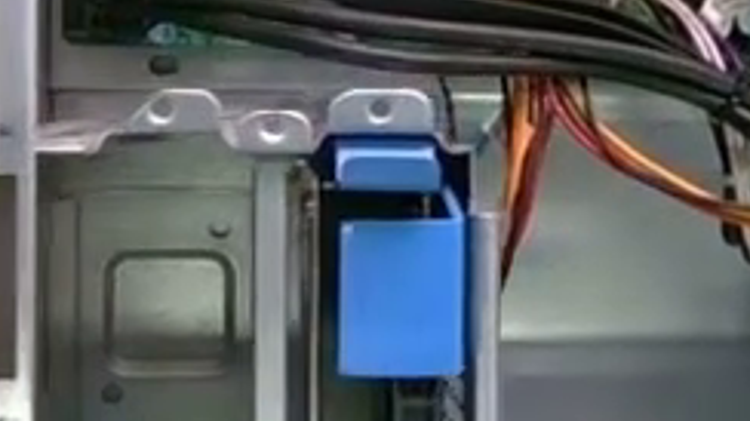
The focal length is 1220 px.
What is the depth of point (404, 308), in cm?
20.3
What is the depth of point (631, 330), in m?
0.37
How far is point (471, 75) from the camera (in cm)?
27.9
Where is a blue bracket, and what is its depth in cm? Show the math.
Position in the image: (404, 265)
Endpoints: (399, 139), (399, 379)
Size in the image = 379 - 139 = 240 px
Real size ~ 4.0 cm
Depth = focal length * real size / size in the image = 1220 * 4.0 / 240 = 20.3 cm
